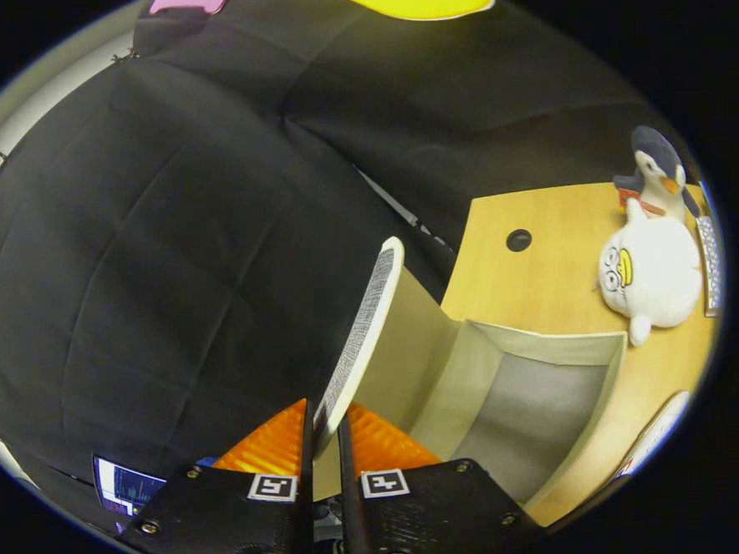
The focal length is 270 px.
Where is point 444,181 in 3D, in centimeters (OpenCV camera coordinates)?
(22.9, -31.9, 74.4)

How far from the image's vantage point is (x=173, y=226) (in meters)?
0.648

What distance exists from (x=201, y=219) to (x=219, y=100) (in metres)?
0.486

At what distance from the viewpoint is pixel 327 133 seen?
0.751 meters

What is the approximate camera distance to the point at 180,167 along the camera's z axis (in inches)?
25.16

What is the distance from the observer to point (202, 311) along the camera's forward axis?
2.248 feet

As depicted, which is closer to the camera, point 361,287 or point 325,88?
point 325,88

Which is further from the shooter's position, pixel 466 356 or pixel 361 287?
pixel 361 287

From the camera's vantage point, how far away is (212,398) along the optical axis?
668mm

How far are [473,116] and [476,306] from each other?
46.0 cm

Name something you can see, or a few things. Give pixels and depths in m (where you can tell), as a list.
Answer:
- penguin plush (656, 177)
- storage box lid (364, 332)
- white plush toy (652, 282)
- wooden table (531, 282): 0.460 m

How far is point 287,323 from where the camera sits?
2.711ft

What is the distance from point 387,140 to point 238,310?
71.6cm

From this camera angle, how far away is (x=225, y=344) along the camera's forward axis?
714mm

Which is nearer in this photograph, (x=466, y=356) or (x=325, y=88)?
(x=466, y=356)

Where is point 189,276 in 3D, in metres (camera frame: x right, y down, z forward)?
(-0.517, -0.010, 0.671)

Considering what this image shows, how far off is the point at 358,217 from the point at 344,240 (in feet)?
0.333

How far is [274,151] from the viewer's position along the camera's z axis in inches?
29.58
